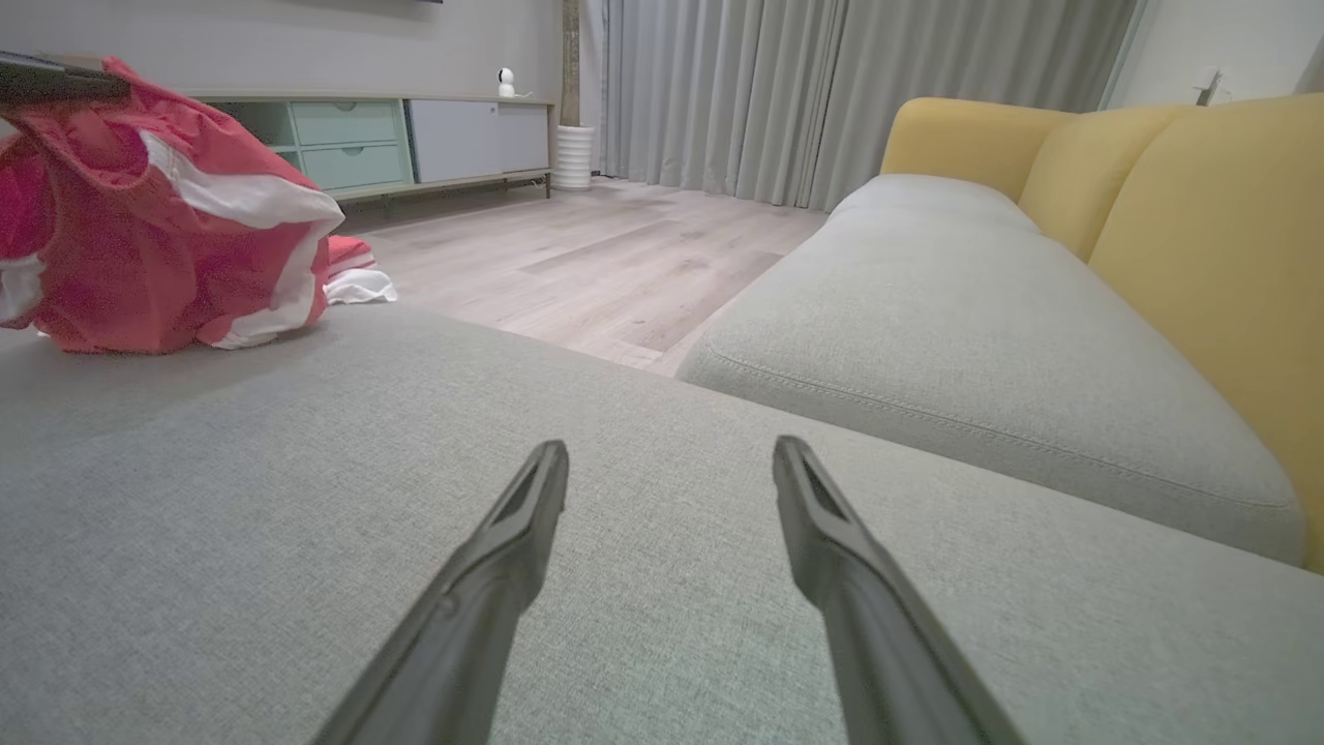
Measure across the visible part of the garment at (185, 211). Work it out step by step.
Actual size ≈ 15.7 cm
Endpoints: (185, 96), (185, 346)
Size in the image = 346 − 96 = 250 px
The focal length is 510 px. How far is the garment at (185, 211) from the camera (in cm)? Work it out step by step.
Distance from the camera = focal length × actual size / size in the image = 510 × 15.7 / 250 = 32.0 cm
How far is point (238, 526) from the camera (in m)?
0.207
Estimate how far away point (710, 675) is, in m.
0.166
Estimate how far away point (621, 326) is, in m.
1.412
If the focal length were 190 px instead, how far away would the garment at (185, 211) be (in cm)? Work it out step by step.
Distance from the camera = focal length × actual size / size in the image = 190 × 15.7 / 250 = 11.9 cm
